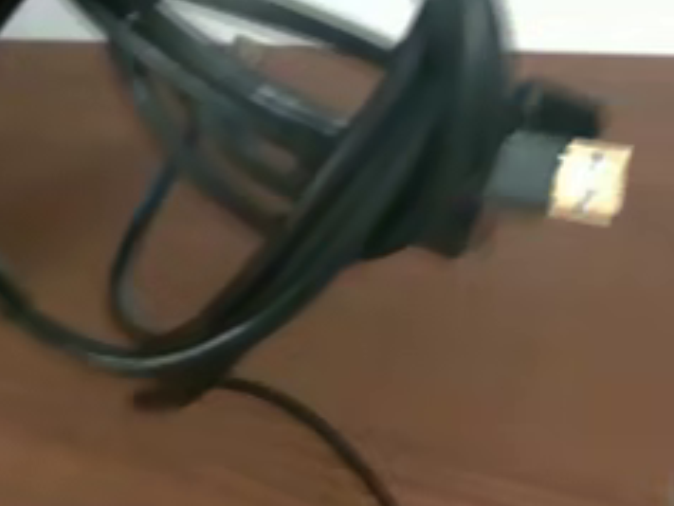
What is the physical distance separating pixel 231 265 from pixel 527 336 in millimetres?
214

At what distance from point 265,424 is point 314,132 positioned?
418 mm

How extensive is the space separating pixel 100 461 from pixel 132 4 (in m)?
0.441

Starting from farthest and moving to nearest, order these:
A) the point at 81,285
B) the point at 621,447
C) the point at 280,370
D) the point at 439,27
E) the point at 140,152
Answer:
the point at 140,152, the point at 81,285, the point at 280,370, the point at 621,447, the point at 439,27

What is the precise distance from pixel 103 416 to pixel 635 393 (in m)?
0.316

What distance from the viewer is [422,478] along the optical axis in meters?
0.510

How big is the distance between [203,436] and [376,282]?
0.149 metres

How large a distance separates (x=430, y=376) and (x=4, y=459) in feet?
0.874

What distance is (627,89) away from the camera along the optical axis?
699mm

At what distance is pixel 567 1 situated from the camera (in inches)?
27.99

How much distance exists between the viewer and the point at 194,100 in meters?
0.171

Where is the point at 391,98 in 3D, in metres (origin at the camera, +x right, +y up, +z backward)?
(0.009, 0.025, -0.146)

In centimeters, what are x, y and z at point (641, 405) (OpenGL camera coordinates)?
(16.4, -8.1, -51.3)

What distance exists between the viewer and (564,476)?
19.47 inches

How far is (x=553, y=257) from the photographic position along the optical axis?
0.599 metres

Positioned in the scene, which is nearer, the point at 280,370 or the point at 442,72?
the point at 442,72

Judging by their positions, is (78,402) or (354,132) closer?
(354,132)

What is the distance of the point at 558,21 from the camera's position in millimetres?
727

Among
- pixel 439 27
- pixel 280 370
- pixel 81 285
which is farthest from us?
pixel 81 285

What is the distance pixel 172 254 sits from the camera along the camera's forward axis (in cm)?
67.6

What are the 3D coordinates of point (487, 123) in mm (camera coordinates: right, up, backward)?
(24, 21, -146)

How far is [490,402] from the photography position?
0.533m
